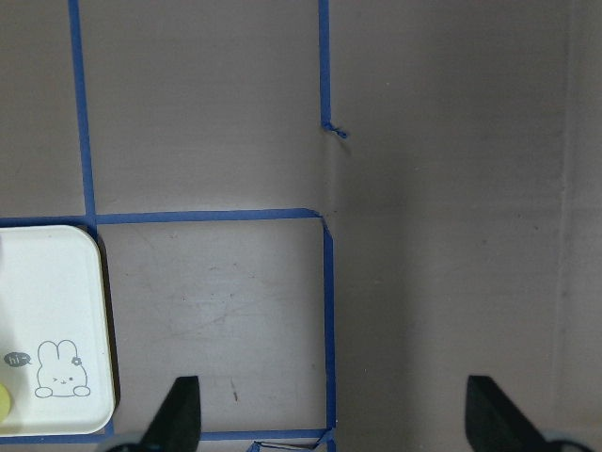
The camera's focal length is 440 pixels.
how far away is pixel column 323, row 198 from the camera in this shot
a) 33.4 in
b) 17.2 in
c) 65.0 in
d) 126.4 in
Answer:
b)
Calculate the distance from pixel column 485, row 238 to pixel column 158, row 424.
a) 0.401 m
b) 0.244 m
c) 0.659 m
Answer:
a)
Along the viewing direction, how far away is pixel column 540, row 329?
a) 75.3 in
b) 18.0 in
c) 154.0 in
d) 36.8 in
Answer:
b)
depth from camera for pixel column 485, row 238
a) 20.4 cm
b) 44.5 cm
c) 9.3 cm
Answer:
b)
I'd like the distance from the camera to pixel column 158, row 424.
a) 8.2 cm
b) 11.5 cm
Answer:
b)
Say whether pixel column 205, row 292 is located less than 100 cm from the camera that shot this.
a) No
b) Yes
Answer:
b)
